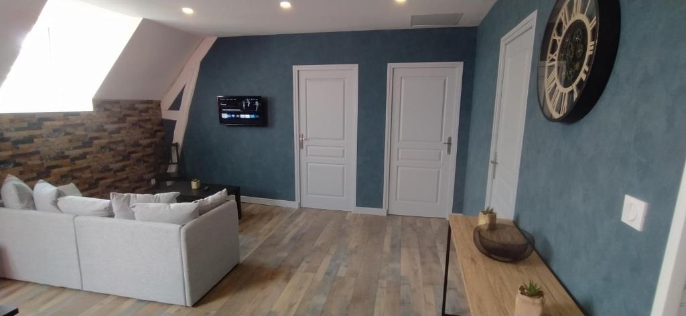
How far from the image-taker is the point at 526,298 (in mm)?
1161

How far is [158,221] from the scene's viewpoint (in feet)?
7.55

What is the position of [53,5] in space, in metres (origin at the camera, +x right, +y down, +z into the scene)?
(-3.00, -1.58, 3.21)

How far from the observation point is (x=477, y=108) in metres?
3.46

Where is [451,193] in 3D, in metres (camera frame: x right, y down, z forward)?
(1.43, 0.47, 4.08)

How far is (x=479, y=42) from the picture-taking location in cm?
355

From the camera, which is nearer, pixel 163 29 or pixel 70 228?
pixel 70 228

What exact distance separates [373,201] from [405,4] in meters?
2.48

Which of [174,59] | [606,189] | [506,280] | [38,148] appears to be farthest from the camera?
[174,59]

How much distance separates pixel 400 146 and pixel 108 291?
333 centimetres

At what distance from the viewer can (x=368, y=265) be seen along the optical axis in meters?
2.98

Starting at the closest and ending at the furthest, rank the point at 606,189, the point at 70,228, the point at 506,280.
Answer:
the point at 606,189
the point at 506,280
the point at 70,228

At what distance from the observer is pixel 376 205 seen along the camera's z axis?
14.2 ft

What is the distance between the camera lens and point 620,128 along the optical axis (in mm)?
1070

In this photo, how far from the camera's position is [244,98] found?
4422 millimetres

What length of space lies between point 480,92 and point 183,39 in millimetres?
3840

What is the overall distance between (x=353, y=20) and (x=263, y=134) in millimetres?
2045

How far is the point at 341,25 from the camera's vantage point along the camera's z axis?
3.72 m

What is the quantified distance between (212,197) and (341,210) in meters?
2.18

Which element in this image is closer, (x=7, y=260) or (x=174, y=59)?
(x=7, y=260)

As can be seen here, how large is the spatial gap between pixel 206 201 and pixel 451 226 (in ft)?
6.28

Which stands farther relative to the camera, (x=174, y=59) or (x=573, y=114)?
(x=174, y=59)

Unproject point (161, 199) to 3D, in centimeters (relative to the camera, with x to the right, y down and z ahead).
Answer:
(-148, 34, 254)
